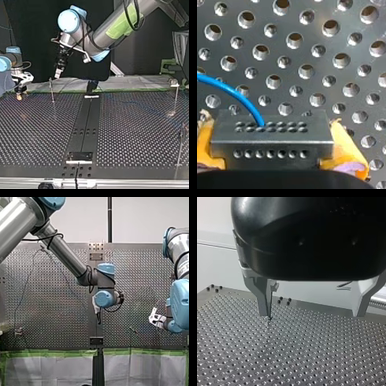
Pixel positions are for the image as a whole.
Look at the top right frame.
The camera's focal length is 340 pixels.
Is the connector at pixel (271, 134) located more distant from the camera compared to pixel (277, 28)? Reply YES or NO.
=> NO
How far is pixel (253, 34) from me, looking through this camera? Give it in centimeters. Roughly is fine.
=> I'd estimate 18 centimeters.
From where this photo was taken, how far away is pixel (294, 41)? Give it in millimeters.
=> I'd estimate 192 millimeters.
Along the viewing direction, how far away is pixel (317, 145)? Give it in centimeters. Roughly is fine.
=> That's 11 centimeters.
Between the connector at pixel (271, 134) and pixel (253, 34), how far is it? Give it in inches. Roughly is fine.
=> About 3 inches, straight-line.
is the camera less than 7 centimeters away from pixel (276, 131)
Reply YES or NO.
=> NO
